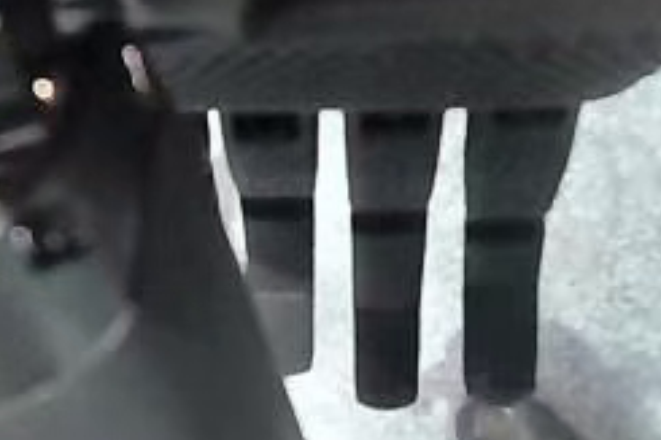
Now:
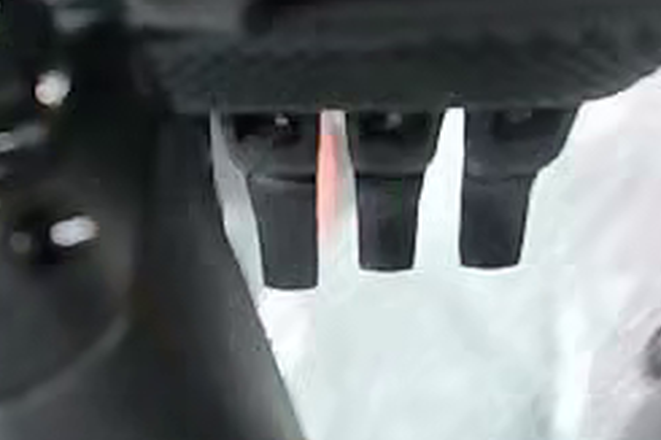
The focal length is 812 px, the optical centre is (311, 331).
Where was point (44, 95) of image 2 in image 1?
on the gripper
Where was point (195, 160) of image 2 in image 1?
on the gripper
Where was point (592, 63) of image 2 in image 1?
on the gripper
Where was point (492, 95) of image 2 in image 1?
on the gripper
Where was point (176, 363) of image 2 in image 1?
on the gripper
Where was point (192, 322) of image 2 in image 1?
on the gripper
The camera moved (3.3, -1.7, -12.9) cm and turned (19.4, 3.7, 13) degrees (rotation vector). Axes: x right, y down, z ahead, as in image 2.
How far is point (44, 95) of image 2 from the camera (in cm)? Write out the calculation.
Match in image 1: it moves with the camera, so can't triangulate
Estimated depth: about 5.0 cm
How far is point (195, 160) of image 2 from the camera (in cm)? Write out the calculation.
Match in image 1: it moves with the camera, so can't triangulate
Estimated depth: about 6.2 cm
